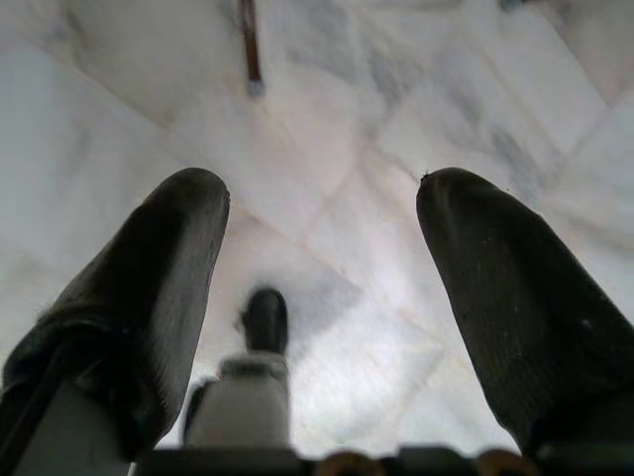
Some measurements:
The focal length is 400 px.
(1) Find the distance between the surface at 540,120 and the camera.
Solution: Approximately 672 millimetres
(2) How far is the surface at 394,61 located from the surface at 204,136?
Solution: Approximately 326 millimetres
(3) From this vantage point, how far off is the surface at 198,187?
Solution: Approximately 86 millimetres
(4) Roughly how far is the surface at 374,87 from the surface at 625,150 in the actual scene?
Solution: Approximately 452 millimetres
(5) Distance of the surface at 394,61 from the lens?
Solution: Approximately 644 millimetres
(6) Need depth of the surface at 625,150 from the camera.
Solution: Approximately 690 millimetres
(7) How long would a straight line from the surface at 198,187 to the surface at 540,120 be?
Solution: Approximately 732 millimetres
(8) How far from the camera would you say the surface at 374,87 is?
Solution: Approximately 643 millimetres
